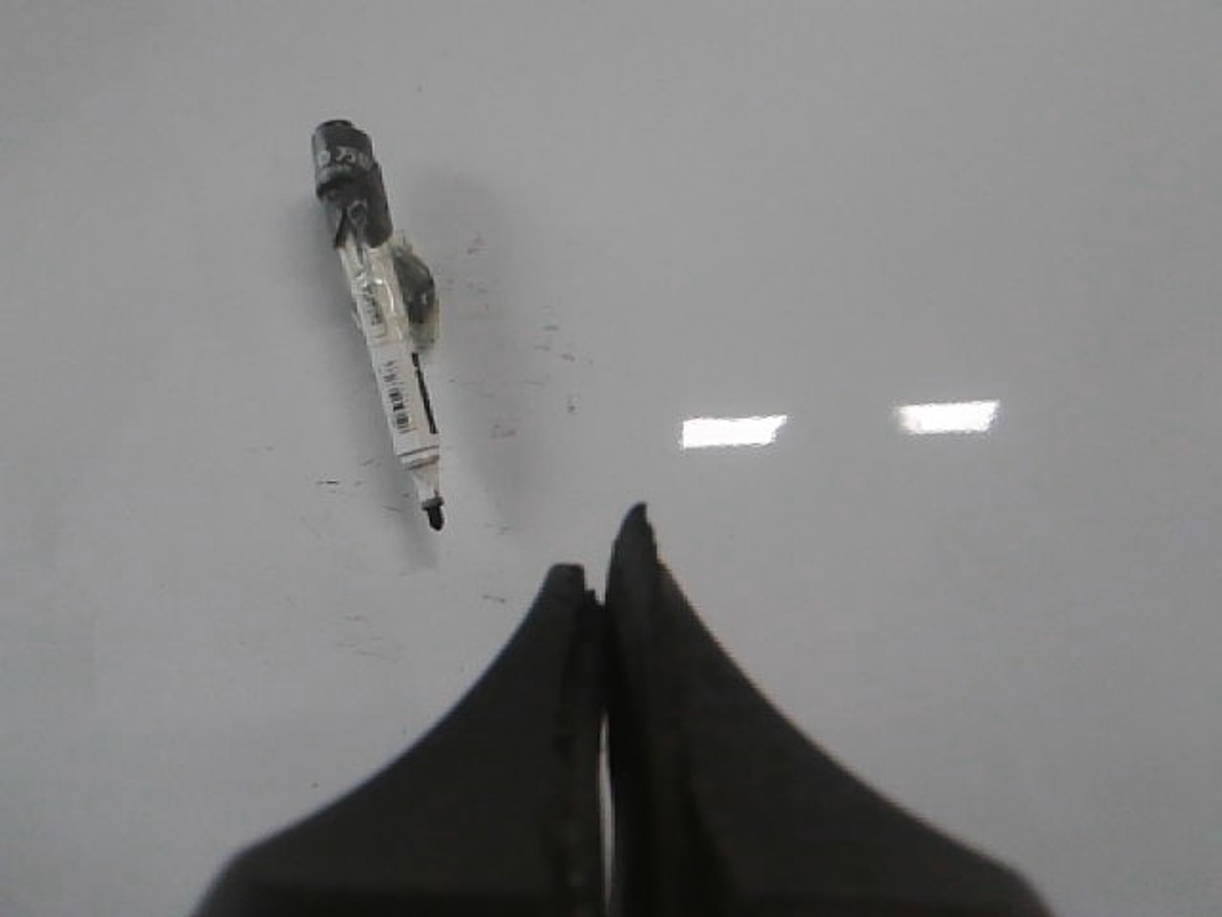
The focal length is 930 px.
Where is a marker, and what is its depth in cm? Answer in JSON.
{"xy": [392, 285], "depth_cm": 30.2}
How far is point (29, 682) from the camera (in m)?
0.32
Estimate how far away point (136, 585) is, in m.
0.32
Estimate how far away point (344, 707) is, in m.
0.32
